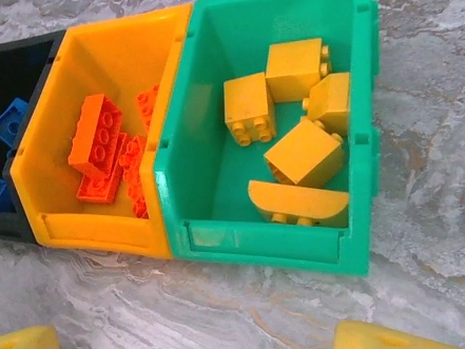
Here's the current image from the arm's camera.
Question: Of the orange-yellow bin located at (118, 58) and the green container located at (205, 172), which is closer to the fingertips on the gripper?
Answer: the green container

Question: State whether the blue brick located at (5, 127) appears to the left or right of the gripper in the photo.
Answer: left

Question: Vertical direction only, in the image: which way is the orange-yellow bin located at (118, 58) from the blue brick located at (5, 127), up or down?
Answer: up

